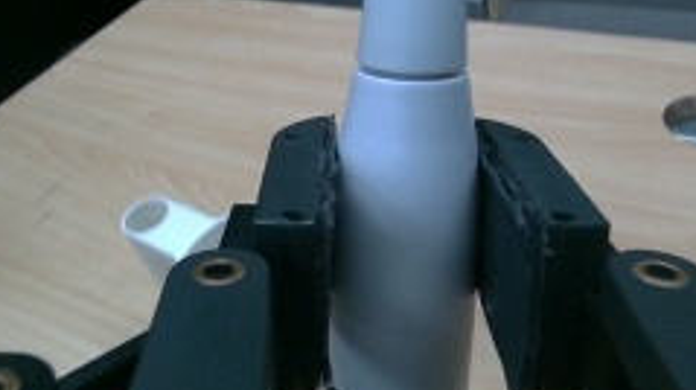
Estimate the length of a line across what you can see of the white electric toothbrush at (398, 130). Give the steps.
True span ≈ 1.9 cm
Edge pixels: (346, 128), (474, 135)
Span in pixels = √((474 - 346)² + (135 - 128)²) = 128 px
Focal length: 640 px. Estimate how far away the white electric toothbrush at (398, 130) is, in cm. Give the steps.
Depth = focal length × true span / span in pixels = 640 × 1.9 / 128 = 9.5 cm
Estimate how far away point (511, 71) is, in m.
0.465
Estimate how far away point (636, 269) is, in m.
0.071
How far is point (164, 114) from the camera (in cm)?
50.3
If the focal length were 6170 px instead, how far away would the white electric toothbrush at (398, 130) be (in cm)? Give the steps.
Depth = focal length × true span / span in pixels = 6170 × 1.9 / 128 = 91.6 cm
